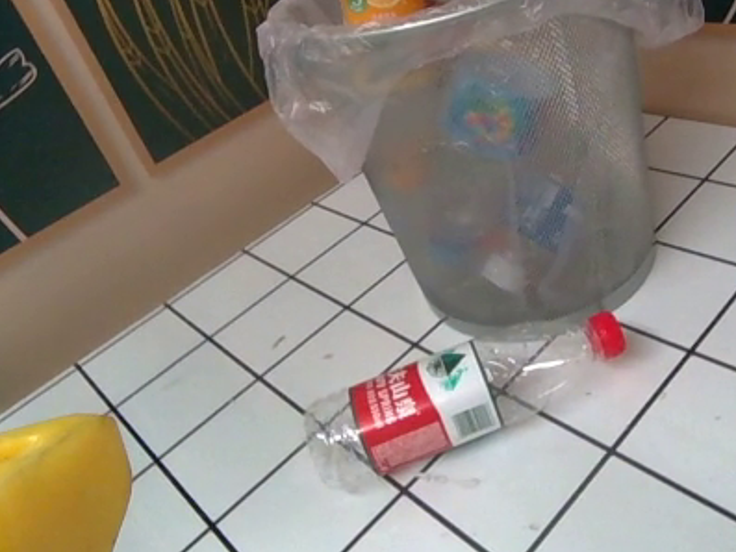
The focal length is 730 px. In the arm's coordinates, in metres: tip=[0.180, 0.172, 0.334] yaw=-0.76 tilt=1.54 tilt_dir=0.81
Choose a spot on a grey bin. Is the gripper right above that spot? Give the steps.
Grey bin: pixel (486, 112)
Where the gripper would land: below the picture
Error right in the picture ≈ -0.018 m
Error up in the picture ≈ 0.368 m
Picture right, in the arm's axes = (cos(yaw), sin(yaw)) = (cos(-0.76), sin(-0.76)) = (0.725, -0.689)
Picture up, in the arm's axes = (-sin(yaw), cos(yaw)) = (0.689, 0.725)
Move = error right × picture right + error up × picture up = -0.018 × (0.725, -0.689) + 0.368 × (0.689, 0.725) = (0.241, 0.279) m
Target = tip + move = (0.180, 0.172) + (0.241, 0.279) = (0.421, 0.451) m
Distance to move = √(0.241² + 0.279²) = 0.369 m
Lined up (within 0.02 m)? 0.369 ≥ 0.02, so no
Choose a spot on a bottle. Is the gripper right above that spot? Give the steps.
Bottle: pixel (440, 402)
Where the gripper would land: below the picture
Error right in the picture ≈ -0.092 m
Error up in the picture ≈ 0.285 m
Picture right, in the arm's axes = (cos(yaw), sin(yaw)) = (cos(-0.76), sin(-0.76)) = (0.725, -0.689)
Picture up, in the arm's axes = (-sin(yaw), cos(yaw)) = (0.689, 0.725)
Move = error right × picture right + error up × picture up = -0.092 × (0.725, -0.689) + 0.285 × (0.689, 0.725) = (0.130, 0.270) m
Target = tip + move = (0.180, 0.172) + (0.130, 0.270) = (0.310, 0.442) m
Distance to move = √(0.130² + 0.270²) = 0.300 m
Lined up (within 0.02 m)? 0.300 ≥ 0.02, so no
